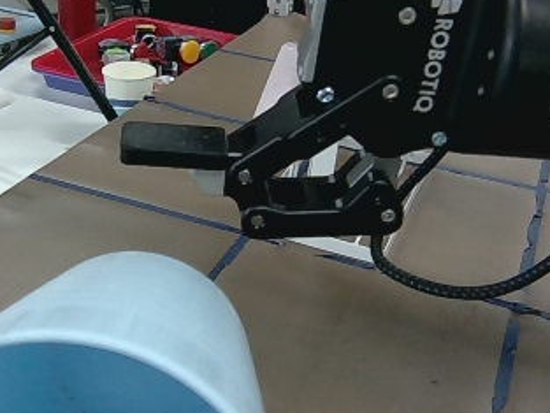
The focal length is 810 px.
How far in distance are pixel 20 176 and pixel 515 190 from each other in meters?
0.57

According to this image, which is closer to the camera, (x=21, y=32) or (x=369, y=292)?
(x=369, y=292)

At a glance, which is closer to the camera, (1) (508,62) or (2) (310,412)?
(1) (508,62)

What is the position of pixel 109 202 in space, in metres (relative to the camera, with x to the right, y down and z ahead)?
(-0.159, -0.003, 0.777)

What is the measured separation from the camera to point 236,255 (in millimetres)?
720

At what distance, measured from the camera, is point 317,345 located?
622 mm

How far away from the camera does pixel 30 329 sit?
130 millimetres

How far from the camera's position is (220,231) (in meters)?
0.75

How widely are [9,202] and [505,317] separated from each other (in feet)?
1.49

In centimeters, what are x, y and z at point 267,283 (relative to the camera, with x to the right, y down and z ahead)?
(-0.6, 6.5, 68.5)

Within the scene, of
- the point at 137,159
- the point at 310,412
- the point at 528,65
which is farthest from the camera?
the point at 310,412

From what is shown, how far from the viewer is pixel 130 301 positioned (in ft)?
0.50

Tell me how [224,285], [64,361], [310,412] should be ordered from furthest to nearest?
[224,285]
[310,412]
[64,361]

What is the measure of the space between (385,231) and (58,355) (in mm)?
143

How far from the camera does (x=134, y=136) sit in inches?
12.12

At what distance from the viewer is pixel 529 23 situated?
0.25m

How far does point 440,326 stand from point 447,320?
0.037 feet

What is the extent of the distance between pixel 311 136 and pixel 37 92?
3.314ft

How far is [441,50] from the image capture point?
0.26 meters

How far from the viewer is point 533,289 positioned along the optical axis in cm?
72.0

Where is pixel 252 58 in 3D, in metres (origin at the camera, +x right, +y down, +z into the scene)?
(-0.033, -0.214, 1.178)

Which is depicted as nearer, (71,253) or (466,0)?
(466,0)
